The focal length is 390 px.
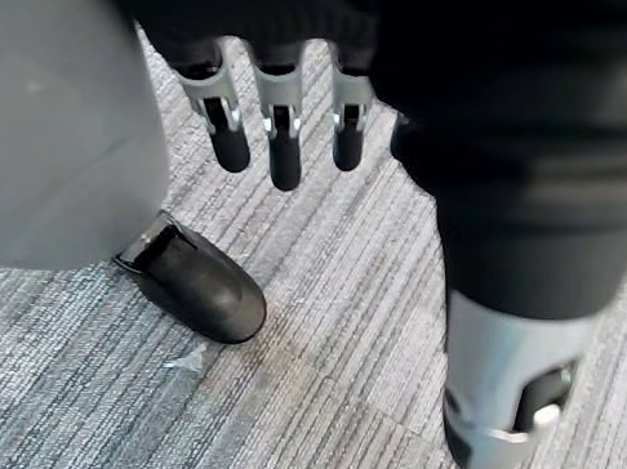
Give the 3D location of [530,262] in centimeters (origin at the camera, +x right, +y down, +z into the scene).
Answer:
(2.9, 0.4, 5.1)

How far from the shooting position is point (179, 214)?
0.37 m

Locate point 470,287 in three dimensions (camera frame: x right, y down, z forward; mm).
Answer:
(24, 8, 59)

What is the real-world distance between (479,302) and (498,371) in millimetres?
13

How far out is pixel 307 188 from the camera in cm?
40.8

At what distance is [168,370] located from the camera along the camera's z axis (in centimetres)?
33.8

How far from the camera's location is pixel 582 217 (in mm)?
47

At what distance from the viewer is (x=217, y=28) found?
75 millimetres

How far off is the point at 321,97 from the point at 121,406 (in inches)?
13.98

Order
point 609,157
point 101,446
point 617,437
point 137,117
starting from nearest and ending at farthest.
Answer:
point 609,157 < point 137,117 < point 101,446 < point 617,437

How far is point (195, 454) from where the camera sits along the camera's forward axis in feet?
1.08

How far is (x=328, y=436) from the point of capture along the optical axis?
35.5cm

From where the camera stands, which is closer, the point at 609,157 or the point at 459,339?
the point at 609,157

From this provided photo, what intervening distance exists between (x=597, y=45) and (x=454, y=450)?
75 millimetres

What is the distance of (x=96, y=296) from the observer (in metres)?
0.34

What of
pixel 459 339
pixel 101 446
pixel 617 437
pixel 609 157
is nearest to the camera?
pixel 609 157

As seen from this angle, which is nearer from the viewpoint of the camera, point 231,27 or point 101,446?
point 231,27

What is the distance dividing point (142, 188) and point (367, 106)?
0.283ft

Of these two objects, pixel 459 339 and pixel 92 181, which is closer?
pixel 459 339

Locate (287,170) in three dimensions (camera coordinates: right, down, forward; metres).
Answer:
(-0.012, -0.029, 0.178)

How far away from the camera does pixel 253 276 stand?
37.2cm
